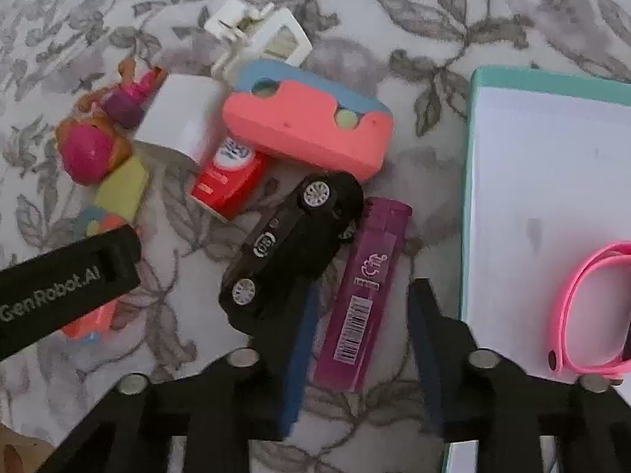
| gripper opening for the purple lighter | 0.019m |
| distance between the purple lighter near (365, 296) and the black toy car near (292, 248) | 0.034m |
| depth to the purple lighter | 0.141m |
| the black toy car depth (from camera) | 0.134m |
